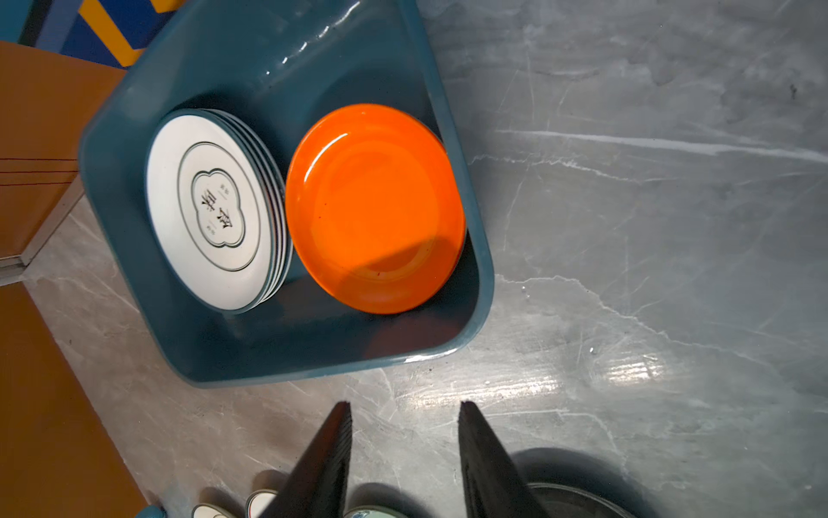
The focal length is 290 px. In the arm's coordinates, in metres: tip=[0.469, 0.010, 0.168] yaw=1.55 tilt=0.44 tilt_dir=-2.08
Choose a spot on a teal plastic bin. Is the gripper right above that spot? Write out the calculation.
Teal plastic bin: at (274, 61)
Where the gripper would land: (475, 268)
Gap right in the image ≈ -0.168 m
Gap up in the image ≈ 0.151 m
Image right, in the arm's axes = (cos(yaw), sin(yaw)) = (cos(1.55), sin(1.55)) = (0.021, 1.000)
Image up, in the arm's axes = (-sin(yaw), cos(yaw)) = (-1.000, 0.021)
Move = gap right × image right + gap up × image up = -0.168 × (0.021, 1.000) + 0.151 × (-1.000, 0.021) = (-0.155, -0.165) m
Target = tip + move = (0.469, 0.010) + (-0.155, -0.165) = (0.314, -0.155) m
Length of the move = √((-0.155)² + (-0.165)²) = 0.226 m
Lined up (within 0.02 m)? 0.226 ≥ 0.02, so no
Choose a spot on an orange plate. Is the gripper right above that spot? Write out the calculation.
Orange plate: at (372, 203)
Where the gripper would land: (475, 268)
Gap right in the image ≈ -0.082 m
Gap up in the image ≈ 0.046 m
Image right, in the arm's axes = (cos(yaw), sin(yaw)) = (cos(1.55), sin(1.55)) = (0.021, 1.000)
Image up, in the arm's axes = (-sin(yaw), cos(yaw)) = (-1.000, 0.021)
Move = gap right × image right + gap up × image up = -0.082 × (0.021, 1.000) + 0.046 × (-1.000, 0.021) = (-0.048, -0.081) m
Target = tip + move = (0.469, 0.010) + (-0.048, -0.081) = (0.421, -0.071) m
Length of the move = √((-0.048)² + (-0.081)²) = 0.094 m
Lined up (within 0.02 m)? 0.094 ≥ 0.02, so no
